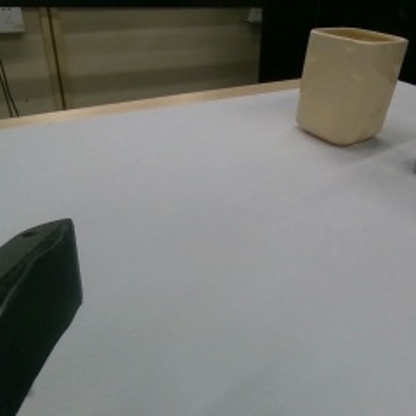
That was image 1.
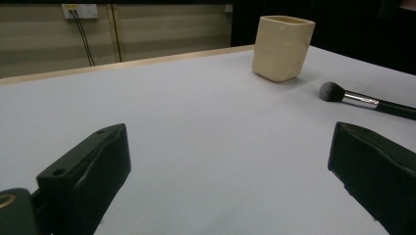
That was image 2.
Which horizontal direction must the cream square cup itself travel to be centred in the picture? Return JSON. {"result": "left"}
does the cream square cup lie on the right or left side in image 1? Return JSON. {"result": "right"}
